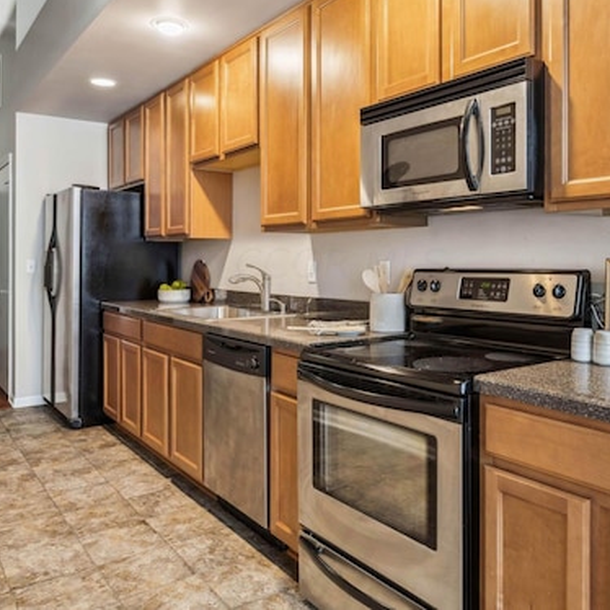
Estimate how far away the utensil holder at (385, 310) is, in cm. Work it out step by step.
Opposite edges: (387, 292), (387, 333)
Actual span ≈ 16.9 cm
Apparent span = 333 - 292 = 41 px
Focal length ≈ 610 px
Distance = focal length * actual span / apparent span = 610 * 16.9 / 41 = 251.4 cm
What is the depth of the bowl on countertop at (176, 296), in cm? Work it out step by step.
Opposite edges: (157, 295), (190, 295)
Actual span ≈ 22.9 cm
Apparent span = 190 - 157 = 33 px
Distance = focal length * actual span / apparent span = 610 * 22.9 / 33 = 423.3 cm
